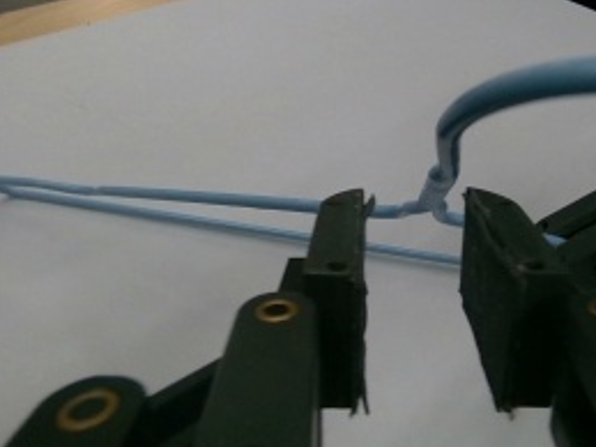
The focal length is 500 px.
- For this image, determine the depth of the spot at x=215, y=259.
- Approximately 9.5 in
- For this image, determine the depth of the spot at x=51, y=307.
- Approximately 8.8 in
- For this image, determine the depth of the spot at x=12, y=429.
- Approximately 7.5 in
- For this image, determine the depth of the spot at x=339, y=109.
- Approximately 12.7 in
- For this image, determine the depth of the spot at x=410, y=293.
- Approximately 8.9 in
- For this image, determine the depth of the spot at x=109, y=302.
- Approximately 8.8 in
